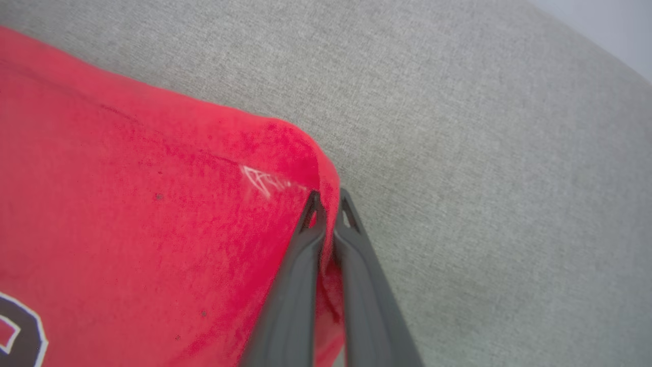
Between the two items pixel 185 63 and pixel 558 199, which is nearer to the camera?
pixel 185 63

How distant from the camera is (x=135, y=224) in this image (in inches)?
5.10

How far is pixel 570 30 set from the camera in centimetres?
21.4

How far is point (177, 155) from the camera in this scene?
5.36 inches

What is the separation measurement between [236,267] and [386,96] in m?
0.138

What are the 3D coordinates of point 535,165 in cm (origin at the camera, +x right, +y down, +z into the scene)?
(14.9, -1.1, 17.3)

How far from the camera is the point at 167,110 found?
0.447ft

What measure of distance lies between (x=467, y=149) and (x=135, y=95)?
204mm

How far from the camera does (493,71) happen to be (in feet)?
0.602

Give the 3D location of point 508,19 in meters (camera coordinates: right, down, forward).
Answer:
(0.153, -0.136, 0.202)

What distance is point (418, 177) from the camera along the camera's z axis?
0.515ft

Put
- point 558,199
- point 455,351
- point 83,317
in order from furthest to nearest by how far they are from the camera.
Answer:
point 558,199
point 455,351
point 83,317

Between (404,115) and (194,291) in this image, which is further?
(404,115)

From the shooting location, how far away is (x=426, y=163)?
0.159 metres

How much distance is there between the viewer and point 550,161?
0.579 ft

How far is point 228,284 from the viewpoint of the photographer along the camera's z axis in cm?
13.0

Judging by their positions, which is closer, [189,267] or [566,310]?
[189,267]

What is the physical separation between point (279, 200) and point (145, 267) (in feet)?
0.257

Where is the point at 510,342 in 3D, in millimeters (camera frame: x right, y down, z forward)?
(117, 103, 152)

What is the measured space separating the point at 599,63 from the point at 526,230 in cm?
18.7

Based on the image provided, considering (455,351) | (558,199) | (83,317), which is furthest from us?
(558,199)

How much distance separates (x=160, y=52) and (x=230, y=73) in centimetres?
4.3

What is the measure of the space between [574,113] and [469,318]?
0.182 metres
